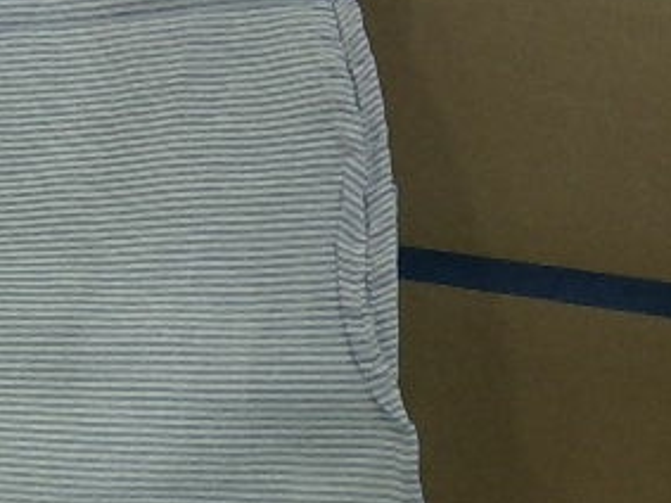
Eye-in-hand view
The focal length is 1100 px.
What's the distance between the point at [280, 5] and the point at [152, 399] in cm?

12.4 centimeters

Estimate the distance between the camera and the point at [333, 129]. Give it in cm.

32.7 centimeters

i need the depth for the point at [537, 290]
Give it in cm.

32.5 centimeters

